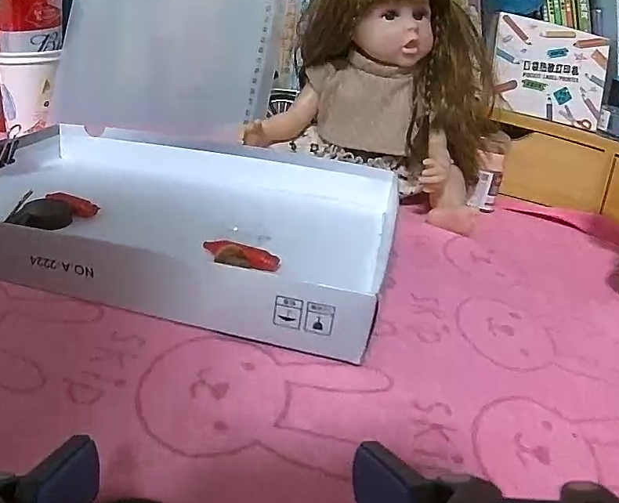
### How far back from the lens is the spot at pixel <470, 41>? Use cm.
47.3 centimetres.

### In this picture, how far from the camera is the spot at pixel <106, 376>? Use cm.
22.4 centimetres.

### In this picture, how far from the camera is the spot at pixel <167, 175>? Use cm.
46.2 centimetres.

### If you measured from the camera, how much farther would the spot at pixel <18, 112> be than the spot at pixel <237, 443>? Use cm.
32.8 centimetres.

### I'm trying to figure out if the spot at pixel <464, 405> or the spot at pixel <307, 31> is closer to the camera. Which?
The spot at pixel <464, 405>.

